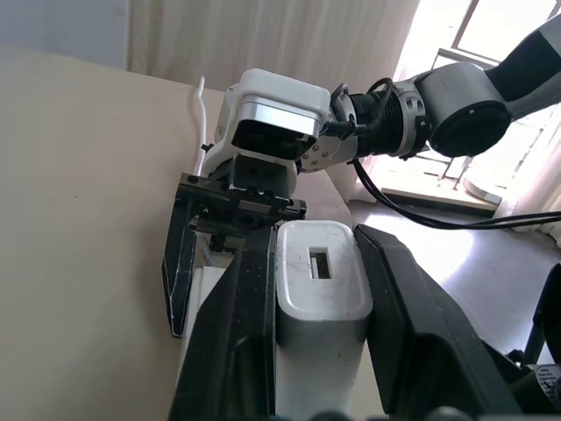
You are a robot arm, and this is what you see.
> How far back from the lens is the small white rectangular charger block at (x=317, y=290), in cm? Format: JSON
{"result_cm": 7.9}
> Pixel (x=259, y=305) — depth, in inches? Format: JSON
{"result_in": 2.6}
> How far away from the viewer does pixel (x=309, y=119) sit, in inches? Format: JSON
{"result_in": 6.7}
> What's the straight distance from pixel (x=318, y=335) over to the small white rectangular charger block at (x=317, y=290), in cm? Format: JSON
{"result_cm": 1.0}
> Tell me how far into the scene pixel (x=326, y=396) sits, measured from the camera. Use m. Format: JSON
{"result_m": 0.091}
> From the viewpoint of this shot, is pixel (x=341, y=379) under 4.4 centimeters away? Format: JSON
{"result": false}
